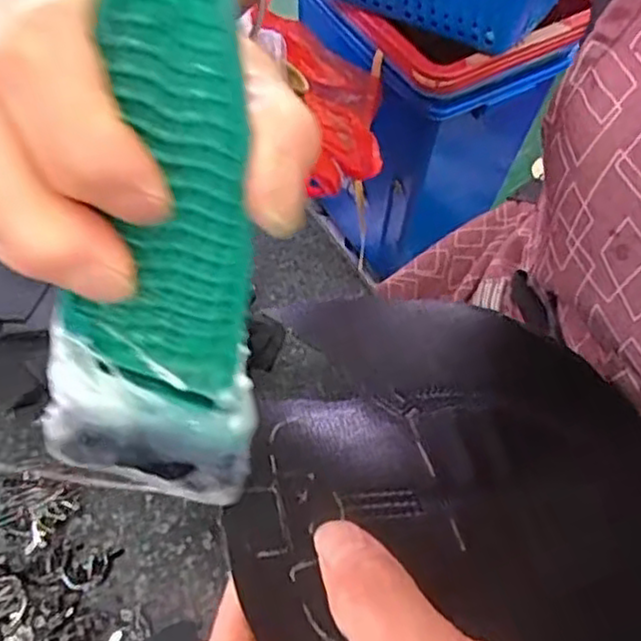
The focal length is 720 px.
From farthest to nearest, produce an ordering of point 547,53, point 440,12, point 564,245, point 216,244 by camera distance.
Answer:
point 547,53, point 440,12, point 564,245, point 216,244

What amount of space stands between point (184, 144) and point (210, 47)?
20mm

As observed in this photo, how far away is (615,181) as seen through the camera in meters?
0.232

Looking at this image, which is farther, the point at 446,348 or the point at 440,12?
the point at 440,12

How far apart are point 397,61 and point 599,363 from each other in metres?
0.705

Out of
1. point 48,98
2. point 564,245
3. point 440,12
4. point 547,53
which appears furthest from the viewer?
point 547,53

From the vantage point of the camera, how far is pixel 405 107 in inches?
38.50

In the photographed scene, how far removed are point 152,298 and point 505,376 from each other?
150 millimetres

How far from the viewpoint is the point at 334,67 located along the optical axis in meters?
0.894

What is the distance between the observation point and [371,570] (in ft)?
0.589

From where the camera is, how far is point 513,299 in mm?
395

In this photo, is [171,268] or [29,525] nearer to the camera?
[171,268]

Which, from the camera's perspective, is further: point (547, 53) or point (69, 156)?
point (547, 53)

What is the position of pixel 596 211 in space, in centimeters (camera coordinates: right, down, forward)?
(9.4, -3.7, 24.1)

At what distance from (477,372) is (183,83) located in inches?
6.43

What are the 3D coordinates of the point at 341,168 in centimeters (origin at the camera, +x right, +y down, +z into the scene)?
(2.6, -19.1, 88.7)

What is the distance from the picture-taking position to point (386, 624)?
0.543 feet

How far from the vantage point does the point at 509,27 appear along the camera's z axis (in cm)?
79.5

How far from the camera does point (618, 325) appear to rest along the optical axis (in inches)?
9.55

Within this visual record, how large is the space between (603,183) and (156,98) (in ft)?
0.529

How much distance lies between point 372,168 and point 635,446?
2.246 feet

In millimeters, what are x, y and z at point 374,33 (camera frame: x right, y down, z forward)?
(68, -365, 885)

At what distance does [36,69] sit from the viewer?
11.8cm
